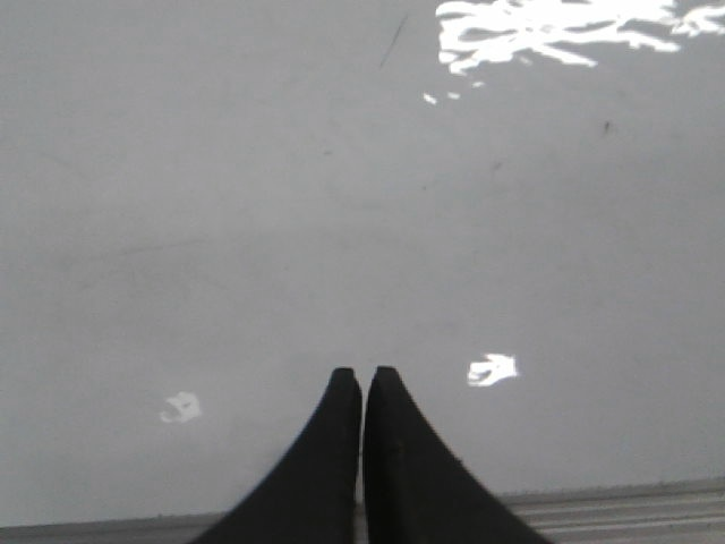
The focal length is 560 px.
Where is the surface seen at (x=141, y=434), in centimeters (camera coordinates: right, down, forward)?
(-6.6, 5.5, 16.7)

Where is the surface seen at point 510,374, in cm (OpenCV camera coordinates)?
(4.1, 3.5, 15.6)

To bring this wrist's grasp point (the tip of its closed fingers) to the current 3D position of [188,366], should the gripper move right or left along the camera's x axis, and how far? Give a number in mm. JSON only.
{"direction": "left", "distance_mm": 52}

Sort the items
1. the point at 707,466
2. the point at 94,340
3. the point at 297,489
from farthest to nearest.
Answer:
the point at 94,340
the point at 707,466
the point at 297,489

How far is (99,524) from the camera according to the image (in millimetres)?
166

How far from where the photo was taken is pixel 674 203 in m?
0.154

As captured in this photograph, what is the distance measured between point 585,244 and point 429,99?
0.061 m

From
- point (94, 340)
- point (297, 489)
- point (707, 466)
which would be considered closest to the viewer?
point (297, 489)

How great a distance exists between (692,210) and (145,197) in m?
0.159

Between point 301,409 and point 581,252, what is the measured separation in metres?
0.091

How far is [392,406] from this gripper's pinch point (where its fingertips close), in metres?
0.023

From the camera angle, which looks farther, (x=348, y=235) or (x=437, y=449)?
(x=348, y=235)

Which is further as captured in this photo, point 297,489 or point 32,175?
point 32,175

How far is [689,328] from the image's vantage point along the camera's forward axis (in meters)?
0.151

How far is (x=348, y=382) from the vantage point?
105 mm

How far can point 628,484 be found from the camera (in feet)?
0.491

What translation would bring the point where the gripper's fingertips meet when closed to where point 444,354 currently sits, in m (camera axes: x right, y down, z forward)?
(0.024, -0.003, 0.042)

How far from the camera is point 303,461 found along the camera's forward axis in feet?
0.257

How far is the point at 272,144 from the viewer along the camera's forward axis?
0.171 meters

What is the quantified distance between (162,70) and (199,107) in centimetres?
1.7

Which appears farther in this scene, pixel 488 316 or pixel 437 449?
pixel 488 316

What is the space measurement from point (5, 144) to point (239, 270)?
0.290 ft

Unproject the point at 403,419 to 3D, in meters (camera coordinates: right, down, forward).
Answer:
(0.007, 0.028, 0.090)

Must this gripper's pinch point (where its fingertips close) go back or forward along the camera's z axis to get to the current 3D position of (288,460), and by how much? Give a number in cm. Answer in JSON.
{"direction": "back", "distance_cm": 3.8}

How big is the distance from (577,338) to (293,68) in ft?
0.376

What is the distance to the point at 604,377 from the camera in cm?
15.2

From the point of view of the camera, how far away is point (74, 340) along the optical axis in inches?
6.79
